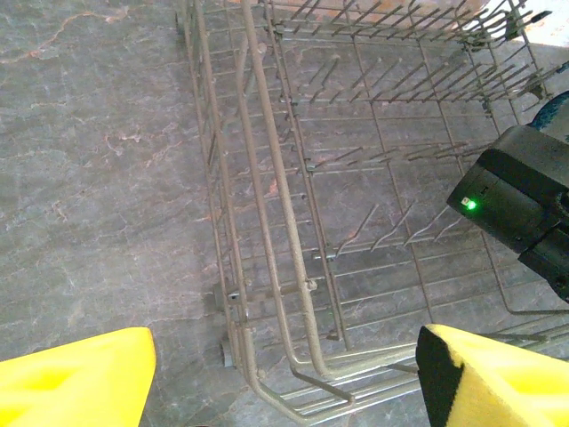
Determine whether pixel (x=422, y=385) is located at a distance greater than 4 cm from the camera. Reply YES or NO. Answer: YES
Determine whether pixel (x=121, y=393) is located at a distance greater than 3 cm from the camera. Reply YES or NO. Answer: YES
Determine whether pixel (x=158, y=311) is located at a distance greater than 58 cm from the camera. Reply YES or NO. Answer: NO
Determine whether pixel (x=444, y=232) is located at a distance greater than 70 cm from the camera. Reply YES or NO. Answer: NO
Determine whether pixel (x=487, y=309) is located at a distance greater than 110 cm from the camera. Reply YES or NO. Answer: NO
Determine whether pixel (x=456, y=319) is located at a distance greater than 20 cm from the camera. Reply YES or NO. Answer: YES
